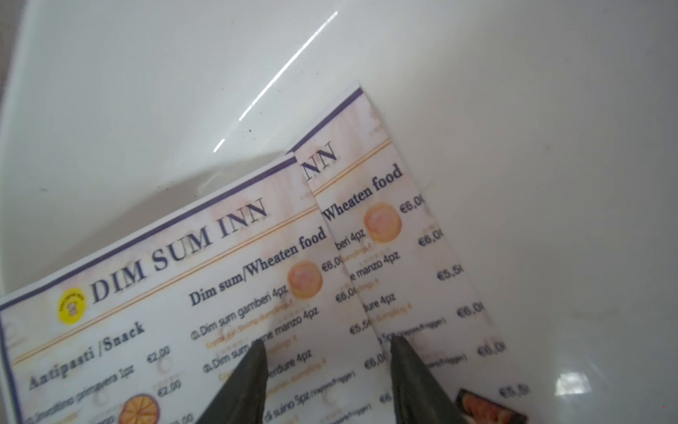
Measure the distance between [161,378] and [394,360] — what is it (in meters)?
0.09

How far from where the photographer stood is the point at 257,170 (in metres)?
0.10

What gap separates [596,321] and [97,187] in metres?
0.19

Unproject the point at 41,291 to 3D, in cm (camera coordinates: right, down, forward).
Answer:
(-12.1, 3.0, 10.0)

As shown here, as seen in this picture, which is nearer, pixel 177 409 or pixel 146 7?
pixel 146 7

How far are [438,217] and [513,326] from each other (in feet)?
0.12

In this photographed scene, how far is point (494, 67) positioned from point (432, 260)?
0.06m

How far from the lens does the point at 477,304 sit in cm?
8.4

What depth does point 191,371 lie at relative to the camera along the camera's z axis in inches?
3.82

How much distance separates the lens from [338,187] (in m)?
0.10

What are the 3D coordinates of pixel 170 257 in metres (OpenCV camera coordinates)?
(-0.069, 0.017, 0.102)

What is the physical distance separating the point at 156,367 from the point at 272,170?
84 millimetres

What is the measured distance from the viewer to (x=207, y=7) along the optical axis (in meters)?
0.08

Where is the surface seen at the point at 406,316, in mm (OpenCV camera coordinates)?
(24, 35, 93)

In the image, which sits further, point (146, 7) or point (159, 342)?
point (159, 342)

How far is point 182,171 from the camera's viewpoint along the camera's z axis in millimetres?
120

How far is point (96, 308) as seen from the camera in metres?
0.10

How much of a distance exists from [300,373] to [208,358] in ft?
0.12

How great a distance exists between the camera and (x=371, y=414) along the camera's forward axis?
92 mm

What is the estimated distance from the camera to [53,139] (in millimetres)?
92
